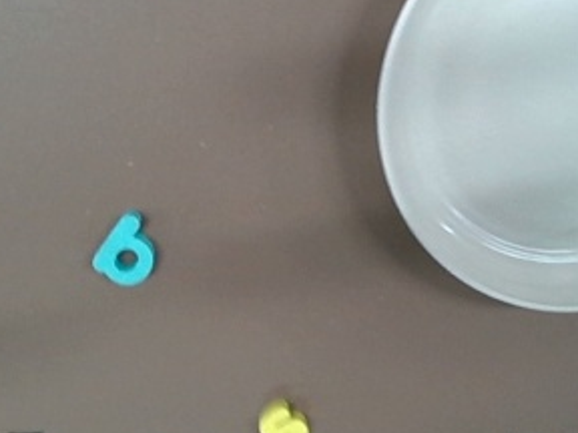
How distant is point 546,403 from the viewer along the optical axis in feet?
1.352

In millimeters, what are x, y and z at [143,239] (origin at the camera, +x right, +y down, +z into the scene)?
(-67, 10, 367)

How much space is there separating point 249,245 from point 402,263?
2.96 inches

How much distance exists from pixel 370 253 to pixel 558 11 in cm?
14.3

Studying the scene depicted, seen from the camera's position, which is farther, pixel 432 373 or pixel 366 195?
pixel 432 373

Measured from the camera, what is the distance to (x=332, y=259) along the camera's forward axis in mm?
379

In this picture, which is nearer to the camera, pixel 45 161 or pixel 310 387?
pixel 45 161

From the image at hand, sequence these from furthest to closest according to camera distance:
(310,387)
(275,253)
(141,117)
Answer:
(310,387)
(275,253)
(141,117)

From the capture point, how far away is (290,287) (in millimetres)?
383

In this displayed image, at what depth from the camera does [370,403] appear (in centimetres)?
40.7

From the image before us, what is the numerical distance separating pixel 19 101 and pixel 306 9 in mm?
134

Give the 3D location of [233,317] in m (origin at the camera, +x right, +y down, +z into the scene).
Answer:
(-0.027, 0.049, 0.387)

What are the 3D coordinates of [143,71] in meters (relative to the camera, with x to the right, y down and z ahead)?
(-0.064, -0.065, 0.346)

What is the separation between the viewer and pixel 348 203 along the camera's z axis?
1.214ft

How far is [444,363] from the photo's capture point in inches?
15.79

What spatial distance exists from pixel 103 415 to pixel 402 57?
232 millimetres

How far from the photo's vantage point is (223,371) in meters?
0.396

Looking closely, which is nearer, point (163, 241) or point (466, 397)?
point (163, 241)

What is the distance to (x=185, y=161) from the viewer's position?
0.360m

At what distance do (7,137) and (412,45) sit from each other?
0.185 m

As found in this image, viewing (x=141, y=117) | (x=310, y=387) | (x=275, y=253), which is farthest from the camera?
(x=310, y=387)

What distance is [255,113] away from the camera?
354 millimetres

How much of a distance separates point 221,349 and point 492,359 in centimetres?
13.9
